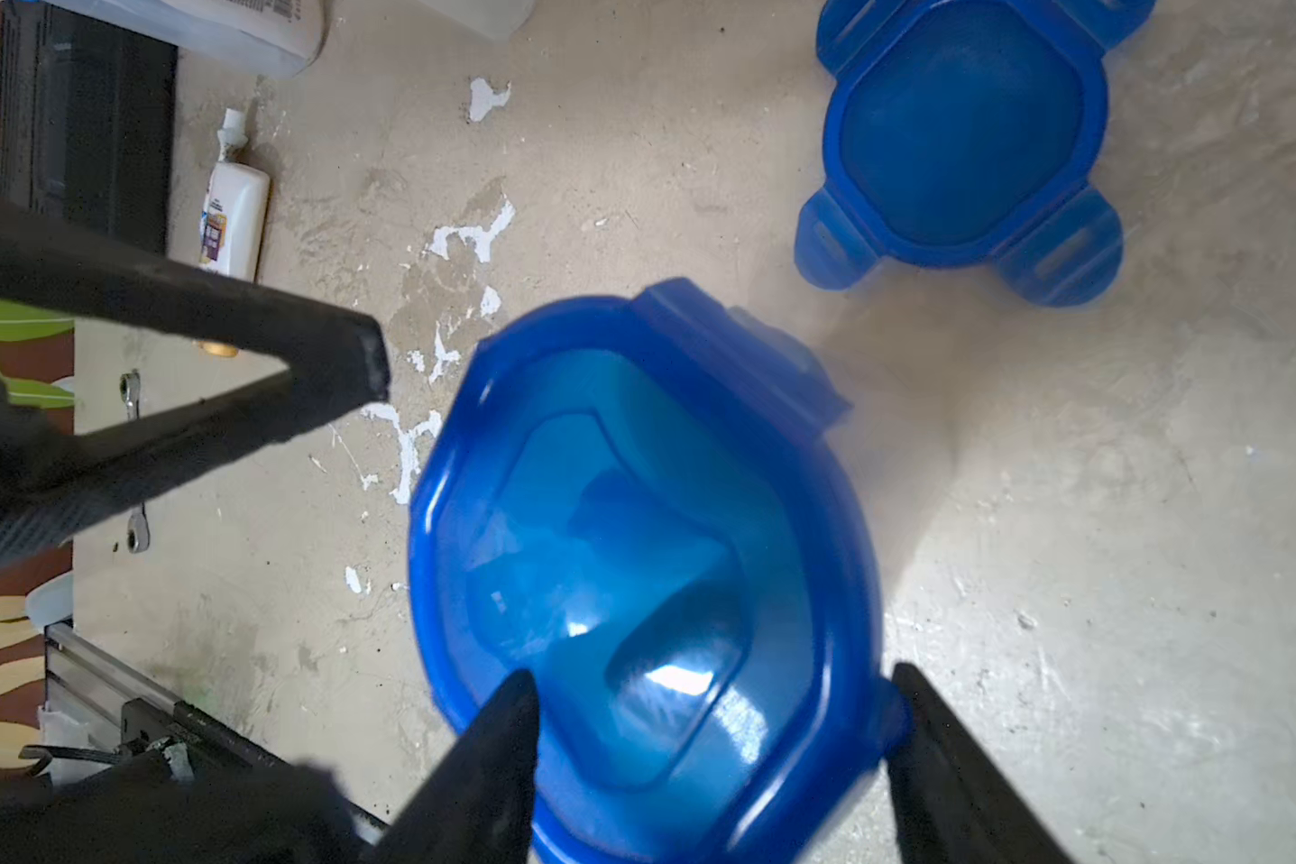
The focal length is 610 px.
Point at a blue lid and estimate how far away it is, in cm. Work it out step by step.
Pixel: (966, 120)
Edge pixels: (832, 100), (1104, 128)
Span in pixels = sqrt((1104 - 832)**2 + (128 - 100)**2) = 273 px
True span ~ 8.4 cm
Depth = focal length * true span / span in pixels = 610 * 8.4 / 273 = 18.8 cm
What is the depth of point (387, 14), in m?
0.352
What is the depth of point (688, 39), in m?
0.255
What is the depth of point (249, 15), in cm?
34.5
